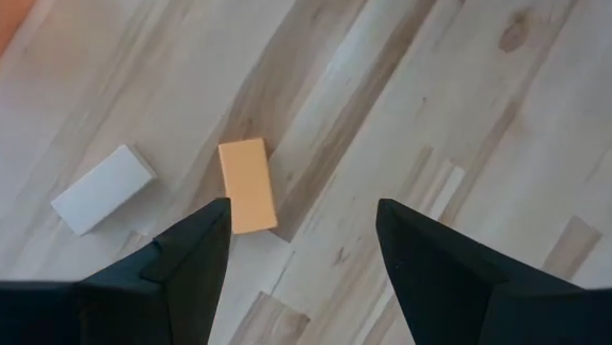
Quick one: lateral offset from the jaws to the orange block at (246, 186)? (in mm)
Answer:
Left 32mm
How far the fingers are from the pale block at (101, 187)? (in mm)
Answer:
169mm
How far is the orange block at (246, 186) from where the picture was taken? (in mm)
Answer:
228mm
